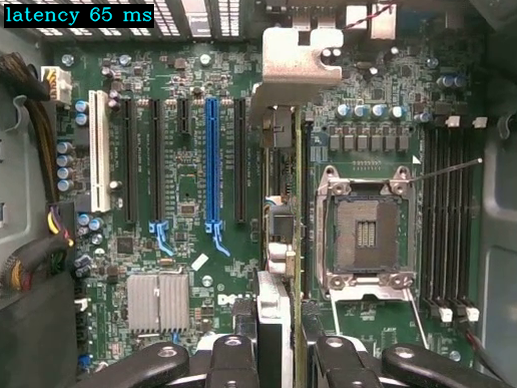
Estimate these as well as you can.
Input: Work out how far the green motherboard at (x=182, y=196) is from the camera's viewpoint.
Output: 0.293 m
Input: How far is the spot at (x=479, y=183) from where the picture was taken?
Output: 0.306 m
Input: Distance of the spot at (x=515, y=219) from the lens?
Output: 0.274 m
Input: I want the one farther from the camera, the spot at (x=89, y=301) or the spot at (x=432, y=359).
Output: The spot at (x=89, y=301)
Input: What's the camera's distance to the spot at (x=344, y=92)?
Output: 0.295 m
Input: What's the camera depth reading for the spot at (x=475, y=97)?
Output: 0.300 m
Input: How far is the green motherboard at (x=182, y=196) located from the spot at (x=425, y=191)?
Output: 0.184 m
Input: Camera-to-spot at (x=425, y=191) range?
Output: 0.301 m
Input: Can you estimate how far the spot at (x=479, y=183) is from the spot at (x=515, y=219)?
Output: 0.041 m
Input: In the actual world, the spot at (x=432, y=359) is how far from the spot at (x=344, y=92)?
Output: 0.228 m
